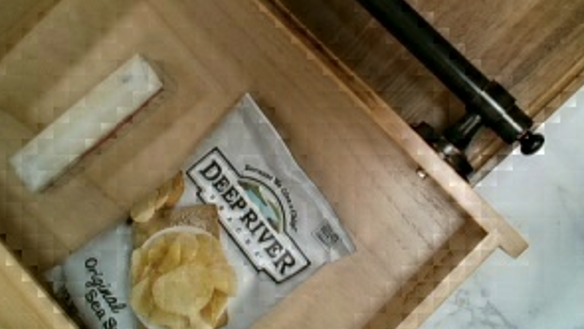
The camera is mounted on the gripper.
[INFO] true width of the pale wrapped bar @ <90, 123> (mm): 31
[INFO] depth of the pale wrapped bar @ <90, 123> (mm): 414
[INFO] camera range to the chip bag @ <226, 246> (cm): 39.7
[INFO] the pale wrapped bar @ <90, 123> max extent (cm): 11.6
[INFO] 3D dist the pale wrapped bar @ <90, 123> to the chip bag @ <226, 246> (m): 0.125
